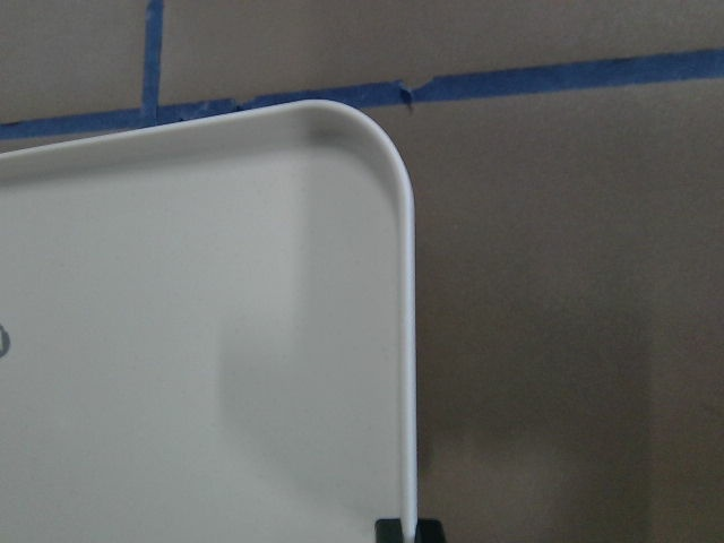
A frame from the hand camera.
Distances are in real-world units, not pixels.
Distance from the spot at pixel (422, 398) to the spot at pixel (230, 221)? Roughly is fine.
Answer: 10 cm
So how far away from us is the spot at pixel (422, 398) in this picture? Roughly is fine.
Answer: 20 cm
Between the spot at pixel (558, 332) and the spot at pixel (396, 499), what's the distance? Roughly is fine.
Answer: 8 cm
